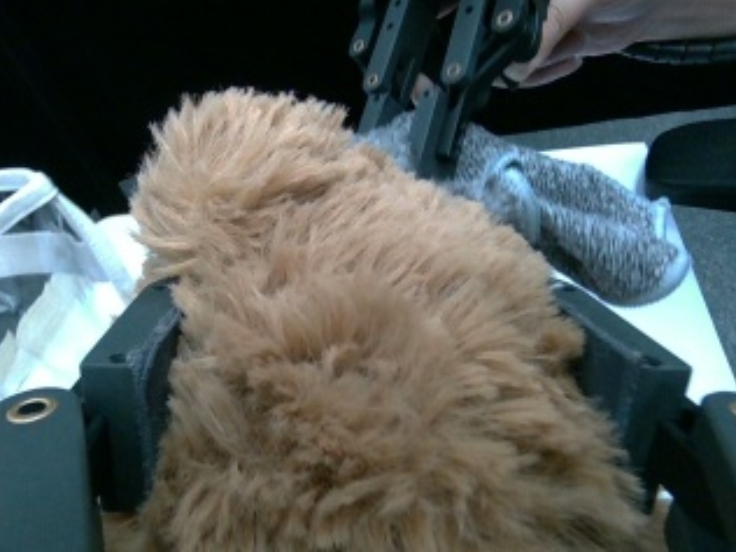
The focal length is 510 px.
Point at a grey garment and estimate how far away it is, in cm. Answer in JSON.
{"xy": [595, 227], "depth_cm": 16.2}
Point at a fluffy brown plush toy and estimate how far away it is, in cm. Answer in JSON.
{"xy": [385, 427], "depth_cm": 6.6}
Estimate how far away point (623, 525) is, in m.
0.066
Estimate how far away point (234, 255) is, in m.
0.082
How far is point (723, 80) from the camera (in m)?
1.108
